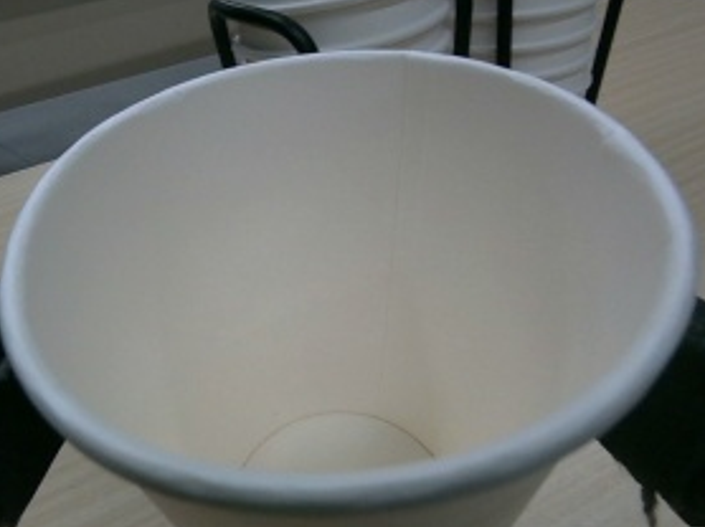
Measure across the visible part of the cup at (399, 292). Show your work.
True size ≈ 7.4 cm
Opposite edges: (1, 292), (693, 292)
Size in pixels = 693 - 1 = 692 px
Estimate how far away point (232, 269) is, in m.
0.11
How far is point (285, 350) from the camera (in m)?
0.13
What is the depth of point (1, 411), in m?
0.07
